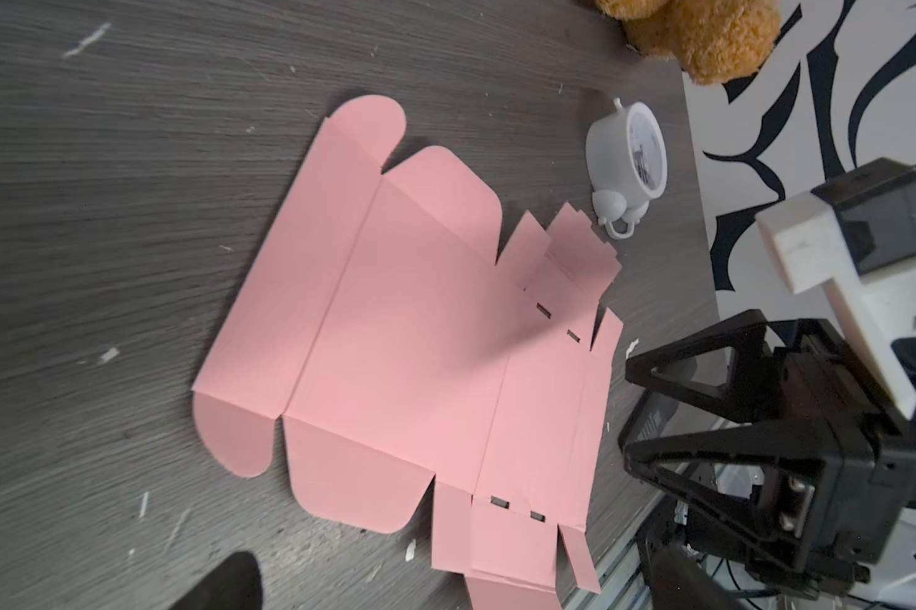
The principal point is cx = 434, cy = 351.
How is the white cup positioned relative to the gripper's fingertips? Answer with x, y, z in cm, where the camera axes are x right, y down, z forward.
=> (15.7, -21.4, 28.2)
